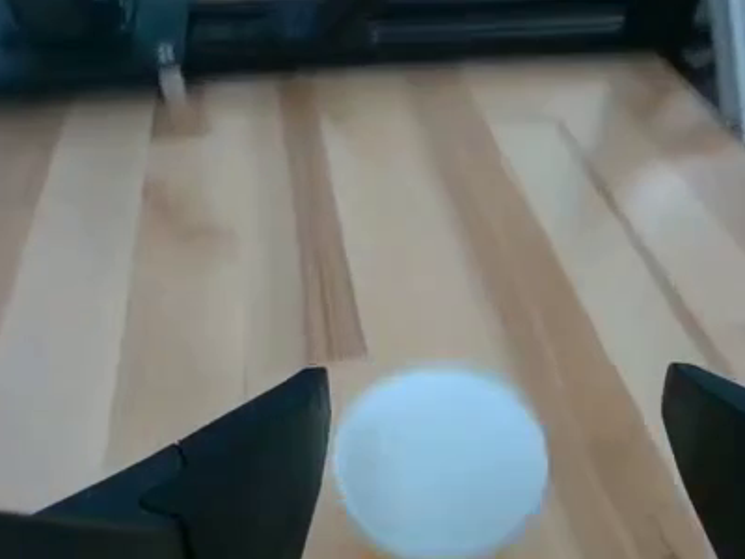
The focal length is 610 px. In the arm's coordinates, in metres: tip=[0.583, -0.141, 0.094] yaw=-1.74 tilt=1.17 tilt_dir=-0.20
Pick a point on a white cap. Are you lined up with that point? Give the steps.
White cap: pixel (442, 451)
Where the gripper would land if lowered vertically: (485, 458)
Gap right in the picture ≈ -0.008 m
Gap up in the picture ≈ 0.002 m
Picture right, in the arm's axes = (cos(yaw), sin(yaw)) = (cos(-1.74), sin(-1.74)) = (-0.168, -0.986)
Picture up, in the arm's axes = (-sin(yaw), cos(yaw)) = (0.986, -0.168)
Move = gap right × picture right + gap up × picture up = -0.008 × (-0.168, -0.986) + 0.002 × (0.986, -0.168) = (0.003, 0.008) m
New position = tip + move = (0.583, -0.141) + (0.003, 0.008) = (0.586, -0.133) m
Length of the move = √(0.003² + 0.008²) = 0.009 m
Lined up (within 0.02 m)? 0.009 < 0.02, so yes
